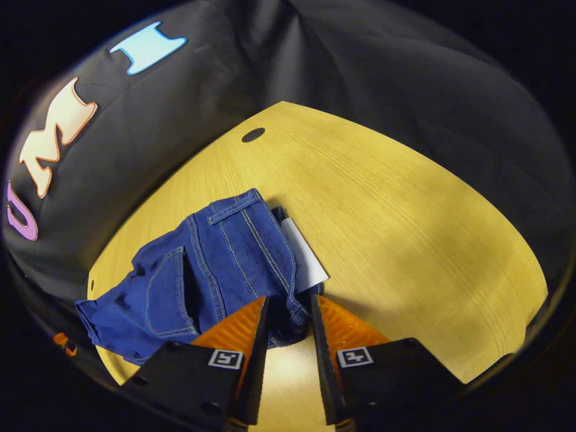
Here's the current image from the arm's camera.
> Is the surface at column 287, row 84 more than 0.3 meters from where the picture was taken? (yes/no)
Yes.
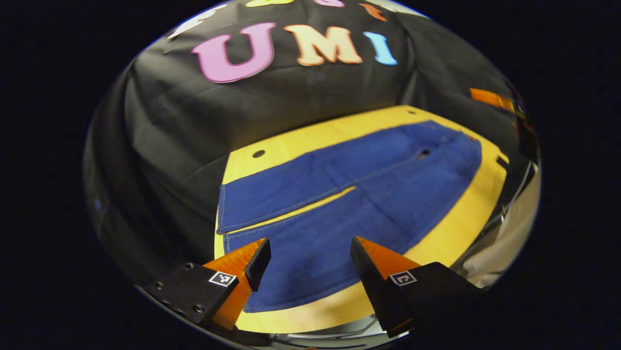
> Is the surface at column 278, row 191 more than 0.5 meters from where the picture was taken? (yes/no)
No.
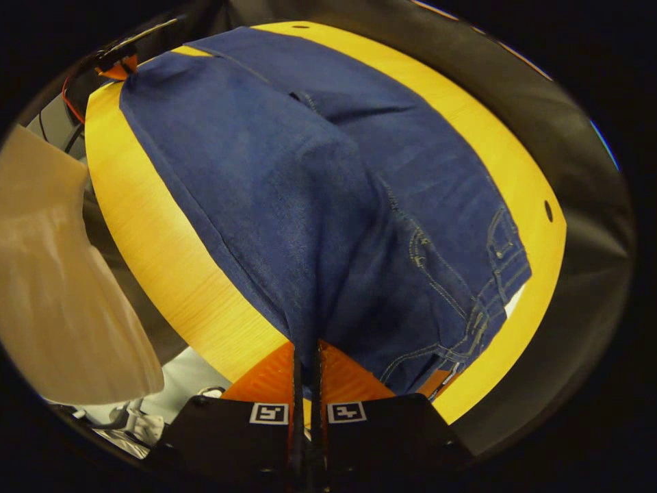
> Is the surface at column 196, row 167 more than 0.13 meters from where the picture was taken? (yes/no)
Yes.
